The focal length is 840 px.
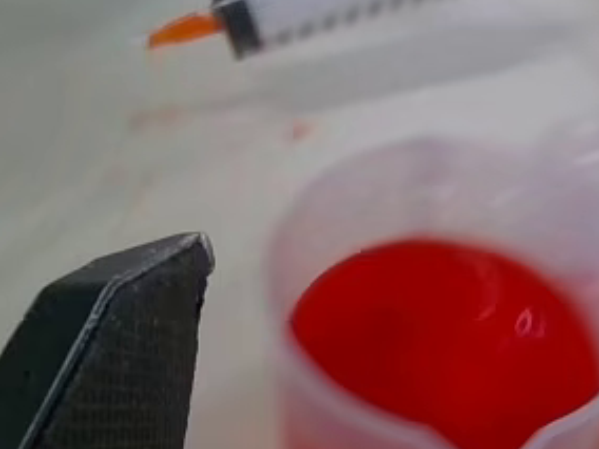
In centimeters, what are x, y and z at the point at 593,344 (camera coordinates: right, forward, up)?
(8.5, 23.2, -3.5)

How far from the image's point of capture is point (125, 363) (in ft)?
0.254

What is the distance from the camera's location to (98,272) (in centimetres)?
8.5

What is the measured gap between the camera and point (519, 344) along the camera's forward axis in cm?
23.5

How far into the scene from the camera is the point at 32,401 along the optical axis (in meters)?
0.067

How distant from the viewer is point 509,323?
0.239 metres

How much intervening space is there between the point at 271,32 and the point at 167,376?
27.5 centimetres

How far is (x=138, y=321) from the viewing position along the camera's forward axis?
0.265ft

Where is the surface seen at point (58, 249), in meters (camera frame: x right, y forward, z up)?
(-0.092, 0.336, -0.010)

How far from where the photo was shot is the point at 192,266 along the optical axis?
3.85 inches

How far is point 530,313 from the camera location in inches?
9.47

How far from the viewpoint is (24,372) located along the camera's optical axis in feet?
0.230

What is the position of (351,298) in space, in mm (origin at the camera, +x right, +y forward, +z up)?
(16, 245, -22)
